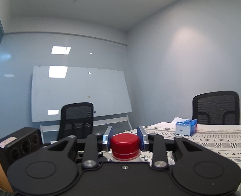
Find the distance between the chairs at (216, 107) and the camera. Measure in cm. Answer in JSON.
Answer: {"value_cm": 78}
Depth estimate for pixel (219, 61), please. Measure in cm. Answer in JSON.
Answer: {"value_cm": 118}
What is the distance between the camera and pixel (92, 69)? Measure in cm. Answer in JSON.
Answer: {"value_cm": 226}
Which lies at a shorter distance from the camera: pixel (172, 129) or pixel (59, 147)? Answer in JSON.
Answer: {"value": "pixel (59, 147)"}
Could you tell me how far apart the chairs at (216, 107) and pixel (59, 147) really are? Measure in cm. Answer in JSON.
Answer: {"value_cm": 110}
How far does the camera sit from pixel (96, 116)? Measure in cm. Answer in JSON.
Answer: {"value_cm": 210}
How distant is pixel (96, 116) from pixel (92, 69)? Measure in cm. Answer in JSON.
Answer: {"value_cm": 91}
